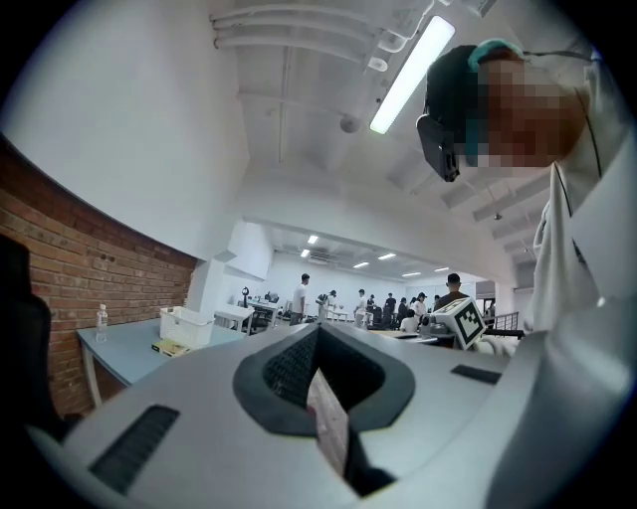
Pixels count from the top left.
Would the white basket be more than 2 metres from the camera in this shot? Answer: No.
